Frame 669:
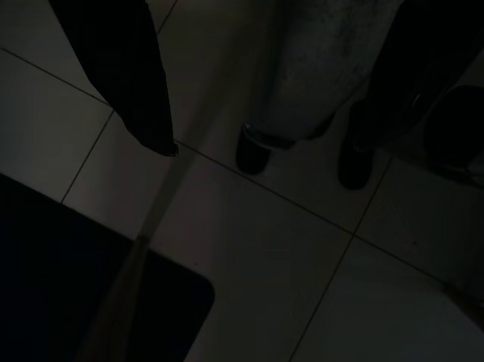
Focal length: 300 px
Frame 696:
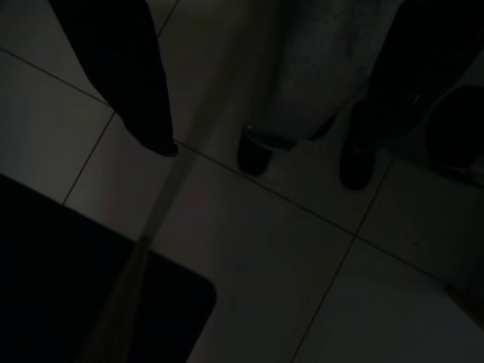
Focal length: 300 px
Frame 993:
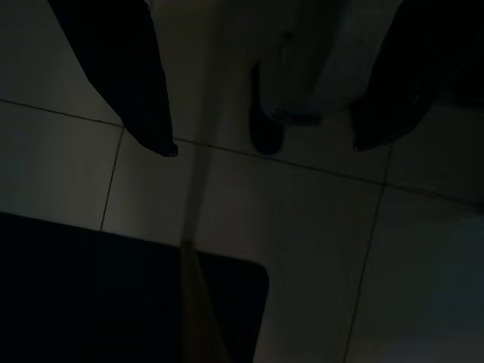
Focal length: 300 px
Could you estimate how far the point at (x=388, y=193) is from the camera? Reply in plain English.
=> The point at (x=388, y=193) is at a depth of 672 millimetres.
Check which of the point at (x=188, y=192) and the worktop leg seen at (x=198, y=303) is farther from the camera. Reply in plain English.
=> Comparing the worktop leg seen at (x=198, y=303) and the point at (x=188, y=192), the more distant object is the point at (x=188, y=192).
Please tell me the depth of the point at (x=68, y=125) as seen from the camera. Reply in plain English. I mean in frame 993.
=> The camera's distance to the point at (x=68, y=125) comes out to 650 millimetres.
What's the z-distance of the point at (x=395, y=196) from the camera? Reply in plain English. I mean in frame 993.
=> In camera coordinates, the point at (x=395, y=196) has a depth of 673 millimetres.
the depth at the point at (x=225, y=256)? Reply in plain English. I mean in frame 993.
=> From where the picture was taken, the point at (x=225, y=256) is about 668 millimetres away.
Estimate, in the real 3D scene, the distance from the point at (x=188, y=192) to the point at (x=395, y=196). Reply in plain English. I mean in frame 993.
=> The distance from the point at (x=188, y=192) to the point at (x=395, y=196) is 460 millimetres.
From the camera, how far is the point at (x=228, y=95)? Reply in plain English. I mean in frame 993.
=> The point at (x=228, y=95) appears at a camera distance of 647 millimetres.
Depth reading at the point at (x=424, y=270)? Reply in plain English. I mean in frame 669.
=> The point at (x=424, y=270) appears at a camera distance of 656 millimetres.
